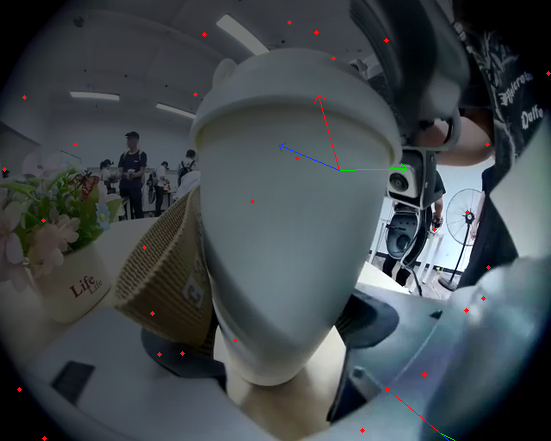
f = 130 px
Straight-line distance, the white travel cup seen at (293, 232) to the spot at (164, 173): 4566mm.
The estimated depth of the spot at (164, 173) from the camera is 2969mm.
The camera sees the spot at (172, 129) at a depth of 3166mm.
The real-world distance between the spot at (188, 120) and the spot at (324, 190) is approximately 5483mm.
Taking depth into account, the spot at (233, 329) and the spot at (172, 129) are 5575mm apart.
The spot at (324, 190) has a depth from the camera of 34mm.
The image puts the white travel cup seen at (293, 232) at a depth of 38mm.
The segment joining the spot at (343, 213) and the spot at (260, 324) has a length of 59mm.
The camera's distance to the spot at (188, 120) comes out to 3253mm.
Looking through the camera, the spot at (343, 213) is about 37mm away.
